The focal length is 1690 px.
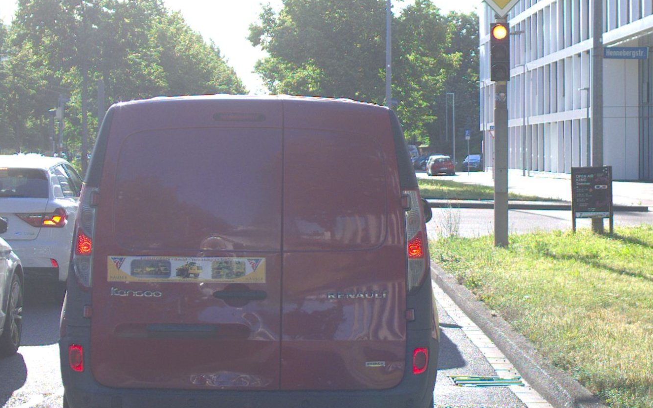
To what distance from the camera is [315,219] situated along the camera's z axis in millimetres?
7509

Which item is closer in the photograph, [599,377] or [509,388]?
[599,377]

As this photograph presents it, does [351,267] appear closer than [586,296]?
Yes

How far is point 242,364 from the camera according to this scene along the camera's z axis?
24.8ft

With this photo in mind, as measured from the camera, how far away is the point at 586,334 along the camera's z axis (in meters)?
12.6

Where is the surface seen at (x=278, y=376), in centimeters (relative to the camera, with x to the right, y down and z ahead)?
(-21, 76, 749)

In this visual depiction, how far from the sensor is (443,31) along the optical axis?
66.3 m

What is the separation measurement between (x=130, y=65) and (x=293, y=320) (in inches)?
2537

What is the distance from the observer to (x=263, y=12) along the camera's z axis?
69.6 m

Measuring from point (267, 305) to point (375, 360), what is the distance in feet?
1.78

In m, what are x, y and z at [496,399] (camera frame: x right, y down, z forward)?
(1.08, 1.24, 10.76)

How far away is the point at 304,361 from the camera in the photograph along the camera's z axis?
7470mm

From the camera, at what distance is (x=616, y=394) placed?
9.70 meters

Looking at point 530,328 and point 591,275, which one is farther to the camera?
point 591,275

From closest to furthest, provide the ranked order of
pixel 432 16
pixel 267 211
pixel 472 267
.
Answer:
1. pixel 267 211
2. pixel 472 267
3. pixel 432 16

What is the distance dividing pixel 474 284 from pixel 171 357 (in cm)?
1057

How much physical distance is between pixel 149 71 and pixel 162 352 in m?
64.5

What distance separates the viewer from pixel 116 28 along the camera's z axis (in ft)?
221

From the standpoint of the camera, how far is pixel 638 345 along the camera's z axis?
471 inches

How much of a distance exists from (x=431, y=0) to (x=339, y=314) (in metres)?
62.8

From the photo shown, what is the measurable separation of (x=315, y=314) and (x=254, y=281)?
0.31 metres

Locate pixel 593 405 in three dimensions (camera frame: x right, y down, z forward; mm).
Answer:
(1527, 1148, 9684)

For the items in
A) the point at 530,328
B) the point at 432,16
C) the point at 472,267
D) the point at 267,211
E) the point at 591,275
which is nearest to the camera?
the point at 267,211
